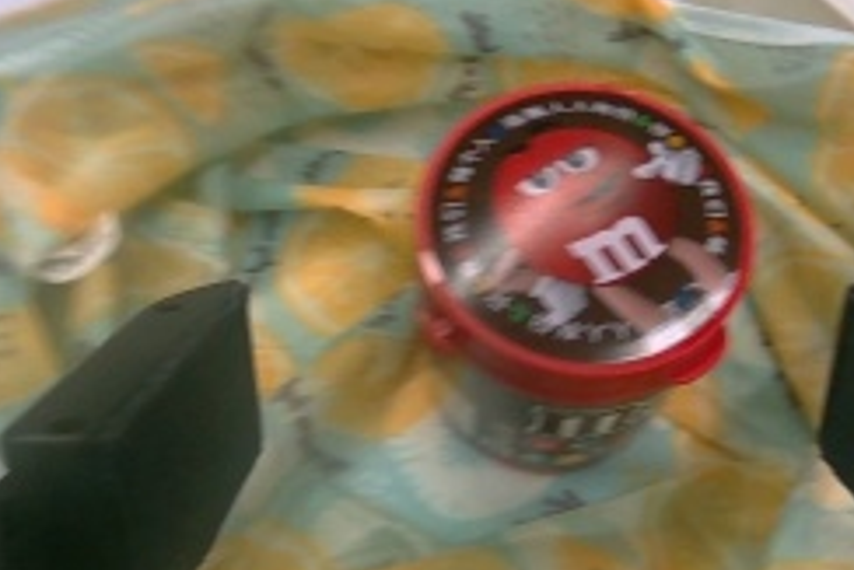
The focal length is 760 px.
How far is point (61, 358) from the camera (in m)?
0.15
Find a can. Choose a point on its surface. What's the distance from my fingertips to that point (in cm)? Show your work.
Where the fingertips would meet: at (558, 363), depth: about 11.2 cm
Can: at (586, 218), depth: about 13.9 cm
Ahead = object depth - fingertip depth = 13.9 - 11.2 = 2.7 cm
Right of the fingertips: about 0.8 cm
Down from the fingertips: about -2.6 cm
Distance = sqrt(ahead^2 + right^2 + down^2) = sqrt(2.7^2 + 0.8^2 + (-2.6)^2) = 3.8 cm
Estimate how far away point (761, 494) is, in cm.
18.6
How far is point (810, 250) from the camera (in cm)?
19.2
